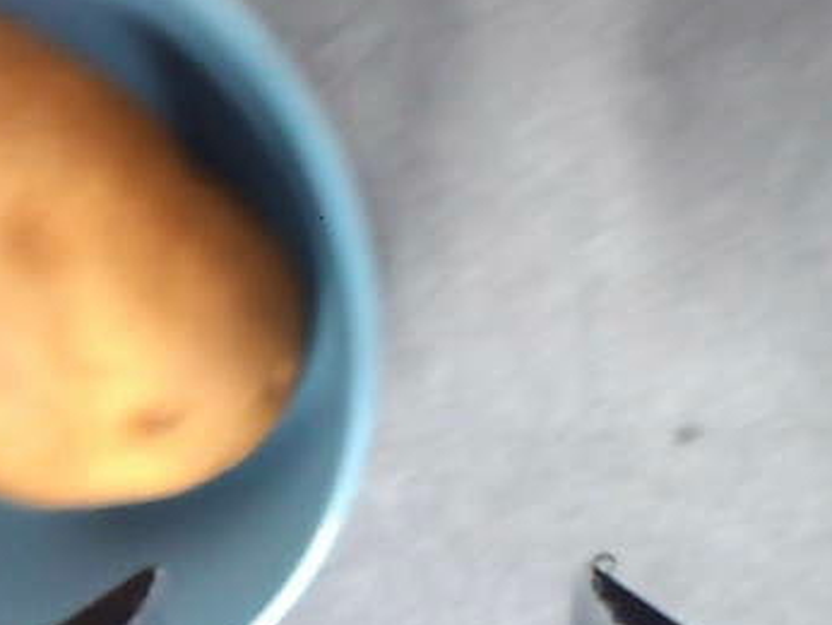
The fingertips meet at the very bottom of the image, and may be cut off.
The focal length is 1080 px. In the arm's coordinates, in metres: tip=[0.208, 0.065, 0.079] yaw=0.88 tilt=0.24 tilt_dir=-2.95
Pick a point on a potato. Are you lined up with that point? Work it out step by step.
Potato: pixel (1, 246)
Spot straight below the gripper: (450, 435)
Error right in the picture: about -0.054 m
Error up in the picture: about 0.041 m
Picture right, in the arm's axes = (cos(yaw), sin(yaw)) = (cos(0.88), sin(0.88)) = (0.637, 0.771)
Picture up, in the arm's axes = (-sin(yaw), cos(yaw)) = (-0.771, 0.637)
Move = error right * picture right + error up * picture up = -0.054 * (0.637, 0.771) + 0.041 * (-0.771, 0.637) = (-0.066, -0.016) m
Goal = tip + move = (0.208, 0.065) + (-0.066, -0.016) = (0.142, 0.049) m
Length of the move = sqrt((-0.066)^2 + (-0.016)^2) = 0.068 m
Lined up (within 0.02 m)? 0.068 >= 0.02, so no
